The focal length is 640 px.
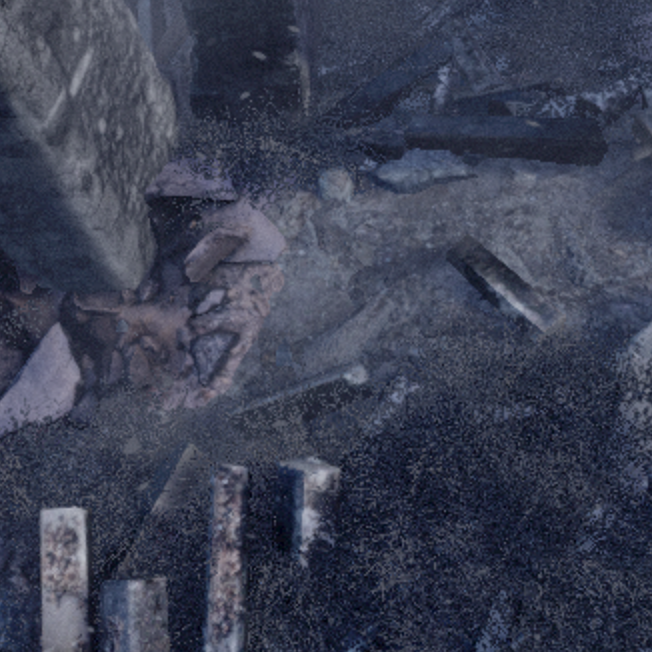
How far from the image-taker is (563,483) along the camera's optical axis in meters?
3.14

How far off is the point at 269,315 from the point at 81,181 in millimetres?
1462

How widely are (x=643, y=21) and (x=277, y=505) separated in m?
4.27

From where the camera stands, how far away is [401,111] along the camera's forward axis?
199 inches

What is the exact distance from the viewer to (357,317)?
4.03 meters

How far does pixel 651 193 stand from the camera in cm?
437

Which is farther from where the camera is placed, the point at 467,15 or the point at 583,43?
the point at 467,15

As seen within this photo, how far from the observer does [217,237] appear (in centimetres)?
422

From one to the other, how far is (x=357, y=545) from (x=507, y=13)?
180 inches

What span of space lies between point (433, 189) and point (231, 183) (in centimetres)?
145

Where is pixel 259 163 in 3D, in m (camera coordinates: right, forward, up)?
(-0.52, 4.66, 1.21)

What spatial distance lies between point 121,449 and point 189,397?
52cm

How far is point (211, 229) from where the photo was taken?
4496 mm

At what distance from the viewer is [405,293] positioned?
4.15 metres

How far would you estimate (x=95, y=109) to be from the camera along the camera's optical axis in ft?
11.8

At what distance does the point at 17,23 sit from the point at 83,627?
9.37 ft

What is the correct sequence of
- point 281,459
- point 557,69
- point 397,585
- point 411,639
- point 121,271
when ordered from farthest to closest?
1. point 557,69
2. point 121,271
3. point 281,459
4. point 397,585
5. point 411,639

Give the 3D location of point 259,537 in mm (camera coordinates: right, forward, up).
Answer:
(-338, 3031, -978)

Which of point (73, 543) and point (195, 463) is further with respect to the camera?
point (195, 463)

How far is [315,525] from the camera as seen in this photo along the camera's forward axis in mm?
3125

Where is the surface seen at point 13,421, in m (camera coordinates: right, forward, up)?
(-1.94, 3.71, -0.59)

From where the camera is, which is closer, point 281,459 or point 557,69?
point 281,459

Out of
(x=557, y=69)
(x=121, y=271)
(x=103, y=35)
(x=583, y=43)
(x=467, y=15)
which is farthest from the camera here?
(x=467, y=15)
